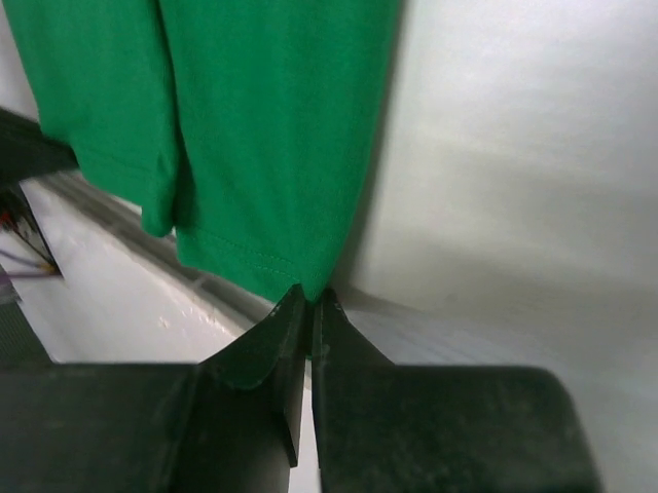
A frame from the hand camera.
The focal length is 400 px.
<question>I need to know: is the point at (582,270) nearer the camera than the point at (10,251) is?
[A] No
[B] Yes</question>
<answer>[B] Yes</answer>
<question>What is the true 3D distance from the point at (300,224) to the point at (429,167)?
[A] 48mm
[B] 105mm</question>
<answer>[A] 48mm</answer>
<question>If you measured straight from the point at (372,317) to the point at (73,129) with a ruler, what would you get?
[A] 120mm
[B] 329mm
[C] 198mm</question>
<answer>[C] 198mm</answer>
<question>Camera distance of the point at (170,333)?
[A] 275mm
[B] 599mm</question>
<answer>[A] 275mm</answer>
<question>Which has more distance from the camera: the point at (372,317) or the point at (73,129)?
[A] the point at (372,317)
[B] the point at (73,129)</question>
<answer>[B] the point at (73,129)</answer>
<question>Now find how far the point at (10,251) is from the point at (582,270).
[A] 145mm
[B] 278mm
[C] 535mm
[D] 75mm</question>
<answer>[C] 535mm</answer>
